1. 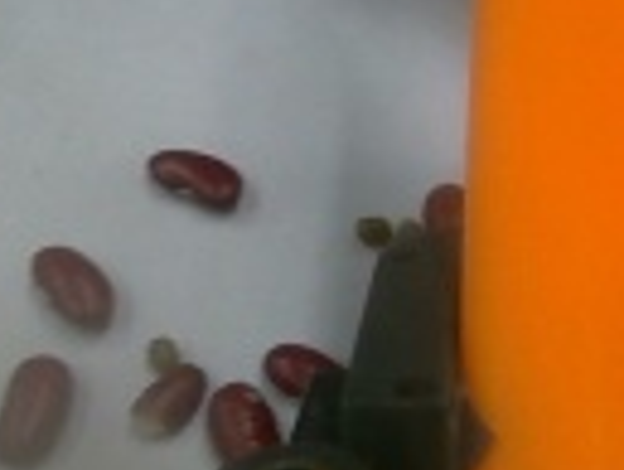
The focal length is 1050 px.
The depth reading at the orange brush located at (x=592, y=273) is 83 mm.
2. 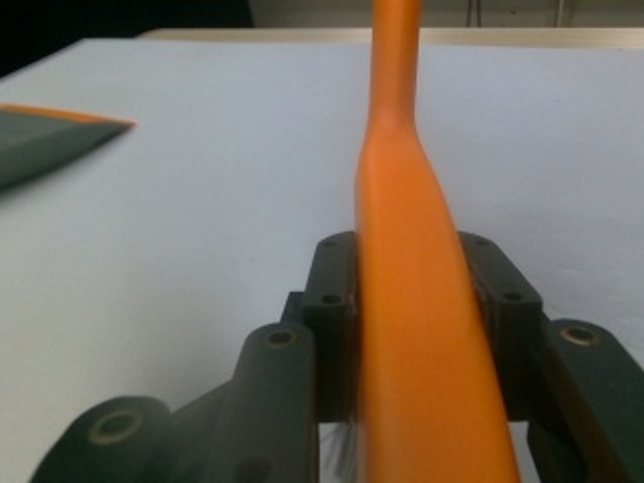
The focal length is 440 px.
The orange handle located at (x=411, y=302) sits 82 mm from the camera.
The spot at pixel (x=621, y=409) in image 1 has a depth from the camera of 76 mm.
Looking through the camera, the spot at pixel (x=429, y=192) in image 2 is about 119 mm away.
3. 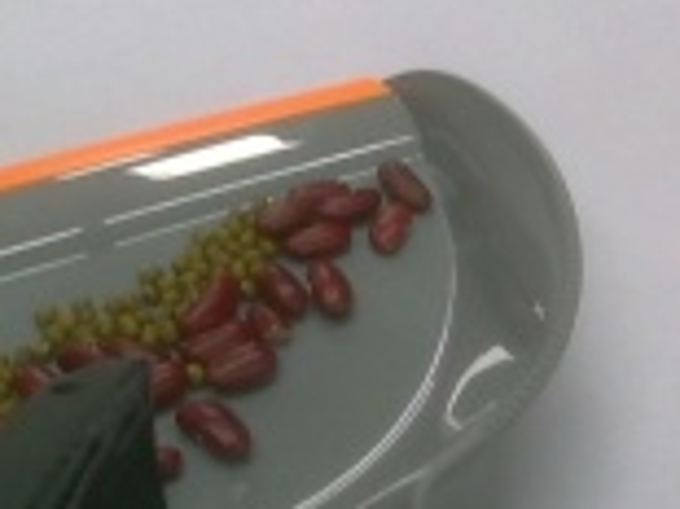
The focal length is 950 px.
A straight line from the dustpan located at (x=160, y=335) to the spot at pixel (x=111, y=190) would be 51 mm long.
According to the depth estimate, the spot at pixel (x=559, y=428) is 183 mm from the camera.
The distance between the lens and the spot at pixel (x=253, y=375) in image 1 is 155 mm.
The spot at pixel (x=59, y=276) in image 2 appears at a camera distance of 225 mm.
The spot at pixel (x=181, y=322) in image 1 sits 162 mm from the camera.
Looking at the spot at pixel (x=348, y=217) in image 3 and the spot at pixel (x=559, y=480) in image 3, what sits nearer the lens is the spot at pixel (x=559, y=480) in image 3.
